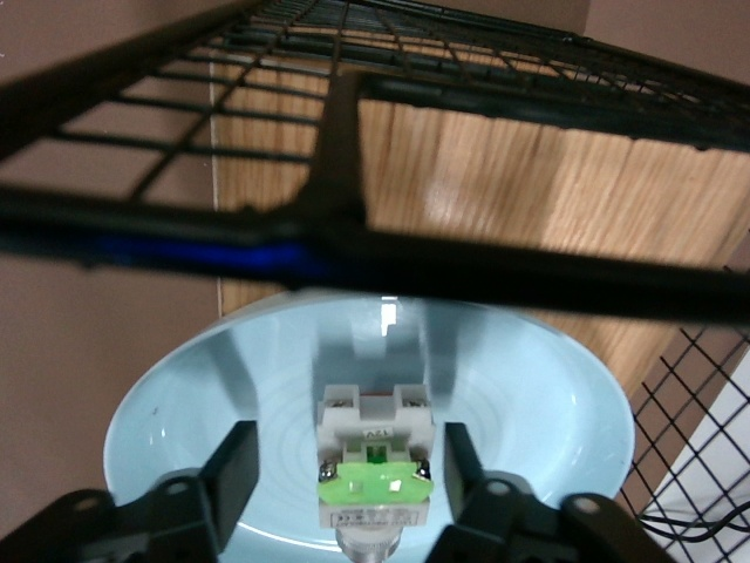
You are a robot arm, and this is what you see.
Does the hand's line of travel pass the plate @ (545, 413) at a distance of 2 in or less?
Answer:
Nope.
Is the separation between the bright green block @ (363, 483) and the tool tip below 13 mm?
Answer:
Nope.
